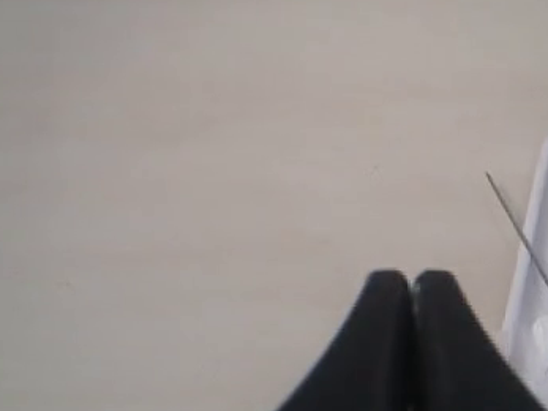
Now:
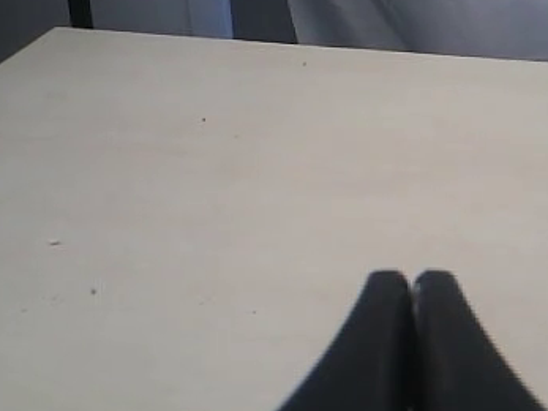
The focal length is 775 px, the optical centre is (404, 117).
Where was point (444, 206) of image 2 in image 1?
[251, 150]
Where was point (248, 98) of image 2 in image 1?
[42, 38]
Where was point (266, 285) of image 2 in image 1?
[76, 256]
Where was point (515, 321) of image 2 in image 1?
[315, 264]
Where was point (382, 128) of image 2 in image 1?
[188, 65]
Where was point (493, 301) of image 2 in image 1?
[296, 246]
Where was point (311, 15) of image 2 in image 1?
out of view
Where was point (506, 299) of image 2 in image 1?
[307, 243]
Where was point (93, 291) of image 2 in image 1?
out of view
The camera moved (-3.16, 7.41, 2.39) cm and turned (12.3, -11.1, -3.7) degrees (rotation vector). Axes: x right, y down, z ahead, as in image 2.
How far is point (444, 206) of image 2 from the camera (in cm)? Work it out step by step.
In image 1: (251, 150)
Lens distortion: small
Without the rotation = (251, 150) rotated by (-12.3, 11.1, 3.7) degrees = (394, 314)
Parallax in y = 314 - 206 = 108 px
Pixels from centre = 314 - 117 = 197 px
Depth = (focal length × move down - pixels from centre × move ahead) / parallax = (775 × 7.41 - 197 × 2.39) / 108 = (5742.75 - 470.83) / 108 = 5271.92 / 108 = 48.8 cm
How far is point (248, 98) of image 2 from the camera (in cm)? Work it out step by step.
In image 1: (42, 38)
Lens distortion: small
Without the rotation = (42, 38) rotated by (-12.3, 11.1, 3.7) degrees = (213, 188)
Parallax in y = 188 - 98 = 90 px
Pixels from centre = 188 - 117 = 71 px
Depth = (focal length × move down - pixels from centre × move ahead) / parallax = (775 × 7.41 - 71 × 2.39) / 90 = (5742.75 - 169.69) / 90 = 5573.06 / 90 = 61.9 cm
